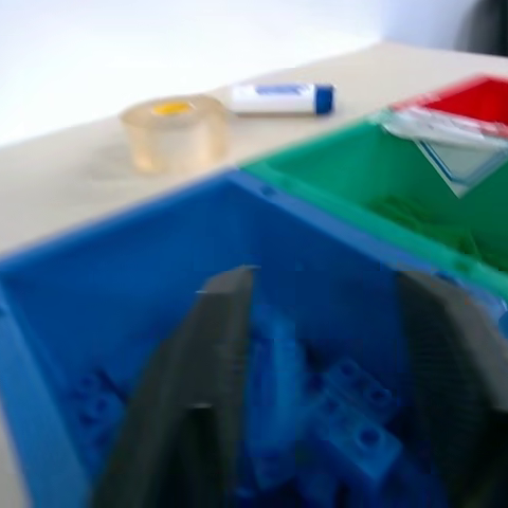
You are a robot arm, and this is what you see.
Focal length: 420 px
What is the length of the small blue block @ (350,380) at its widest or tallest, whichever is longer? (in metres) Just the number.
0.031
